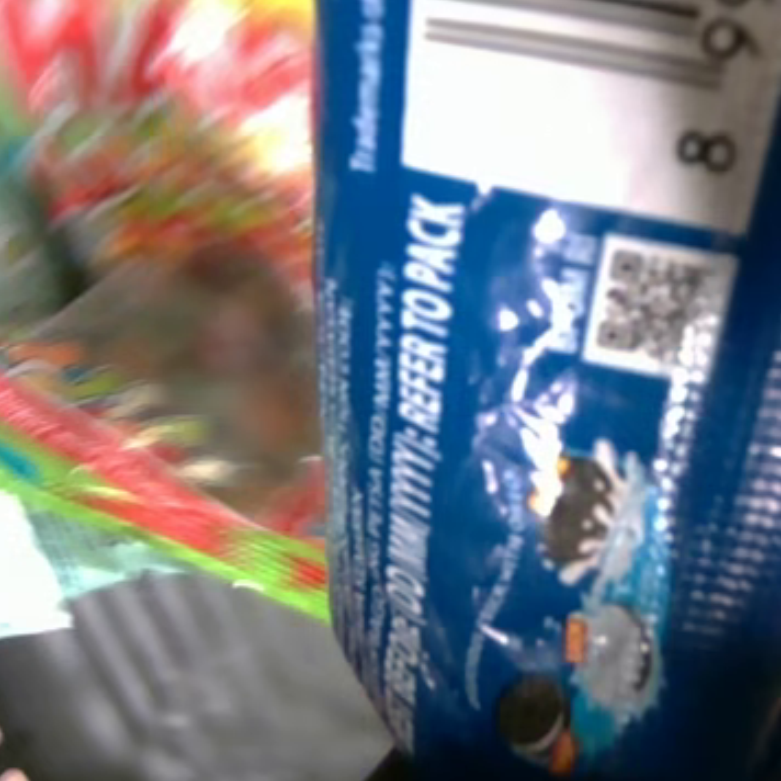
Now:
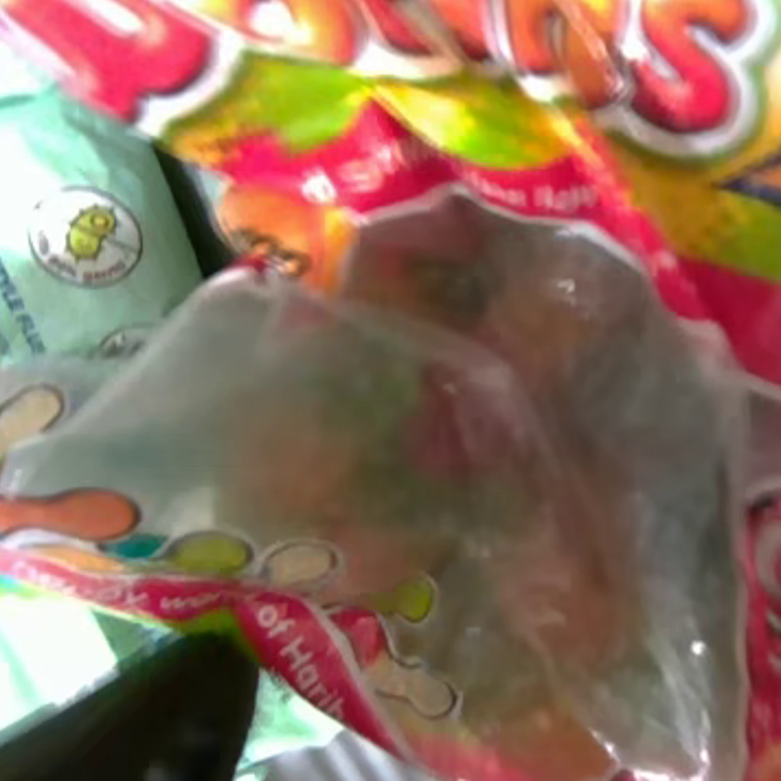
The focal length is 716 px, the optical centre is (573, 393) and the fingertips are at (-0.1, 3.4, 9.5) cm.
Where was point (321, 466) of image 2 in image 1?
[157, 350]
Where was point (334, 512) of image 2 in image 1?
[163, 372]
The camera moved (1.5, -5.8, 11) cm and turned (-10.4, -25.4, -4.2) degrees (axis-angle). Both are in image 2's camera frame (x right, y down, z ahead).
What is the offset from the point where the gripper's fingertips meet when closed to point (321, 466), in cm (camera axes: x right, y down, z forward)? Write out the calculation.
Same point in image 1: (157, 350)
Lens distortion: small
Corrected for the turn = (157, 350) rotated by (10.4, 25.4, 4.2) degrees = (516, 213)
Disparity in y = 213 - 466 = -253 px
Pixels from centre = 213 - 393 = -180 px
Depth = (focal length × move down - pixels from centre × move ahead) / disparity = (716 × (-5.8) - (-180) × 11) / (-253) = (-4152.8 - (-1980)) / (-253) = -2172.8 / (-253) = 8.6 cm
Right of the camera = (x - centre x) × depth / focal length = (321 - 573) × 8.6 / 716 = -3.0 cm
Down from the camera = (y - centre y) × depth / focal length = (466 - 393) × 8.6 / 716 = 0.9 cm
From the fingertips = (right, down, depth) - fingertips = (-3.0, 0.9, 8.6) - (-0.1, 3.4, 9.5) = (-2.9, -2.5, -0.9) cm
Between the fingers? no
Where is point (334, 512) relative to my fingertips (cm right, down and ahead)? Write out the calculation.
Same point in image 1: (163, 372)
Lens distortion: small
Corrected for the turn = (163, 372) rotated by (10.4, 25.4, 4.2) degrees = (520, 233)
Disparity in y = 233 - 512 = -279 px
Pixels from centre = 233 - 393 = -160 px
Depth = (focal length × move down - pixels from centre × move ahead) / disparity = (716 × (-5.8) - (-160) × 11) / (-279) = (-4152.8 - (-1760)) / (-279) = -2392.8 / (-279) = 8.6 cm
Right of the camera = (x - centre x) × depth / focal length = (334 - 573) × 8.6 / 716 = -2.9 cm
Down from the camera = (y - centre y) × depth / focal length = (512 - 393) × 8.6 / 716 = 1.4 cm
From the fingertips = (right, down, depth) - fingertips = (-2.9, 1.4, 8.6) - (-0.1, 3.4, 9.5) = (-2.8, -2.0, -0.9) cm
Between the fingers? no
